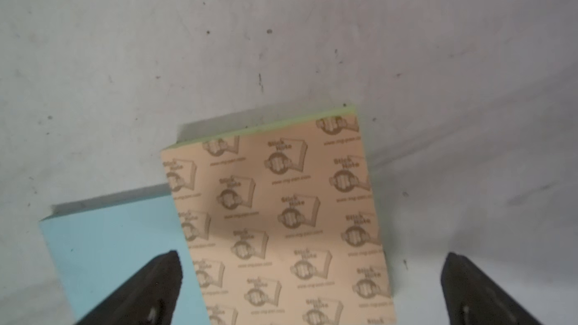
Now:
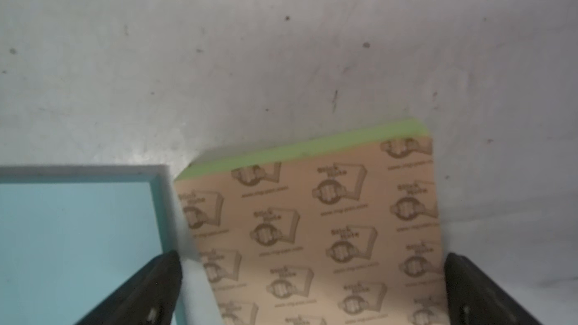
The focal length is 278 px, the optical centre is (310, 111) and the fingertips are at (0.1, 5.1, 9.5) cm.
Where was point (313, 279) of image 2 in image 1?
[268, 243]
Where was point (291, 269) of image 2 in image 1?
[249, 231]
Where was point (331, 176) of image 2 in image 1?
[279, 150]
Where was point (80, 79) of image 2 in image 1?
[91, 123]
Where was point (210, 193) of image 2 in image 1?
[186, 162]
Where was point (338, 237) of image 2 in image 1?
[287, 205]
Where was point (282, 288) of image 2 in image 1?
[243, 249]
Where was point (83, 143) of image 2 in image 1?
[103, 172]
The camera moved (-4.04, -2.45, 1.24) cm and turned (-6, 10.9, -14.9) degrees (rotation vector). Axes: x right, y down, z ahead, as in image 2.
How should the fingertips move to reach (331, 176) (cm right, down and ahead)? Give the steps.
In image 1: (279, 150)
Lens distortion: small
With the camera's turn undone = (279, 150) rotated by (6, -10.9, 14.9) degrees = (219, 105)
Shift in x = 219 - 331 = -112 px
Pixels from centre = 219 - 310 = -91 px
Depth = (focal length * move right - pixels from centre * move ahead) / shift = (278 * (-4.04) - (-91) * 1.24) / (-112) = (-1123.12 - (-112.84)) / (-112) = -1010.28 / (-112) = 9.0 cm
Right of the camera = (x - centre x) * depth / focal length = (331 - 310) * 9.0 / 278 = 0.7 cm
Down from the camera = (y - centre y) * depth / focal length = (176 - 111) * 9.0 / 278 = 2.1 cm
Offset = (right, down, depth) - fingertips = (0.7, 2.1, 9.0) - (0.1, 5.1, 9.5) = (0.6, -3.0, -0.5) cm
Between the fingers? no
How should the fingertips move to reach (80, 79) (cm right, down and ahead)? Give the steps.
In image 1: (91, 123)
Lens distortion: small
With the camera's turn undone = (91, 123) rotated by (6, -10.9, 14.9) degrees = (-5, 17)
Shift in x = -5 - 80 = -85 px
Pixels from centre = -5 - 310 = -315 px
Depth = (focal length * move right - pixels from centre * move ahead) / shift = (278 * (-4.04) - (-315) * 1.24) / (-85) = (-1123.12 - (-390.6)) / (-85) = -732.52 / (-85) = 8.6 cm
Right of the camera = (x - centre x) * depth / focal length = (80 - 310) * 8.6 / 278 = -7.1 cm
Down from the camera = (y - centre y) * depth / focal length = (79 - 111) * 8.6 / 278 = -1.0 cm
Offset = (right, down, depth) - fingertips = (-7.1, -1.0, 8.6) - (0.1, 5.1, 9.5) = (-7.2, -6.1, -0.9) cm
Between the fingers? no
